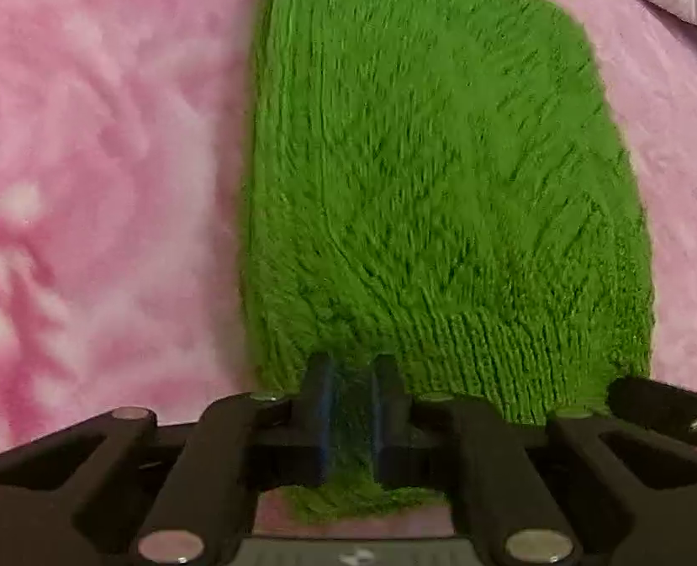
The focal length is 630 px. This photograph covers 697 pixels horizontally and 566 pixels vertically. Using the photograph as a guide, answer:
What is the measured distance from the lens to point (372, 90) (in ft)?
0.69

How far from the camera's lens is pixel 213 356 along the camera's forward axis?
18.0 centimetres

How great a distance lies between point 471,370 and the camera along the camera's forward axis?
0.584ft

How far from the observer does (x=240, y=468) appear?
0.267 ft

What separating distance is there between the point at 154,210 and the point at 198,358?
0.163ft

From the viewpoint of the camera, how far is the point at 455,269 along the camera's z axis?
186 millimetres

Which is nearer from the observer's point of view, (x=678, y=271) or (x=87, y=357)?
(x=87, y=357)

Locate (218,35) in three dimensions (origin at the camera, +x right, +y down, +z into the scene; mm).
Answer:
(-56, -104, 250)

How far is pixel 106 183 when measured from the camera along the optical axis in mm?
186

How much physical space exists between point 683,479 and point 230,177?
177 mm

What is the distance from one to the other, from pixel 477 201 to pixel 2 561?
6.96 inches

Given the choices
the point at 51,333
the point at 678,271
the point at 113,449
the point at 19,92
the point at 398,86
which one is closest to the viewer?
the point at 113,449

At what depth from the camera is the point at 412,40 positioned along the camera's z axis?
234mm

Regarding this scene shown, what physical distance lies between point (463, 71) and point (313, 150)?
0.09 meters

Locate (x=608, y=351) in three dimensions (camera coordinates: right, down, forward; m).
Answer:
(0.092, 0.026, 0.212)

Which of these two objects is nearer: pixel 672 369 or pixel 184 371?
pixel 184 371

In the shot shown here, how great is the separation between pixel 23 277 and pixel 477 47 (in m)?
0.20

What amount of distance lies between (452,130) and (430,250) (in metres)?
0.06

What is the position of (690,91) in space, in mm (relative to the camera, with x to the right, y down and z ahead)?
(437, -235, 694)

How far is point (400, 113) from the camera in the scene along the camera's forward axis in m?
0.21

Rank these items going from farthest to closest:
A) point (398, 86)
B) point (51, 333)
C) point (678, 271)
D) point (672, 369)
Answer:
point (678, 271) → point (672, 369) → point (398, 86) → point (51, 333)

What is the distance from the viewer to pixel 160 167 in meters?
0.20

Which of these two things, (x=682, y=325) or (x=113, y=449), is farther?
(x=682, y=325)
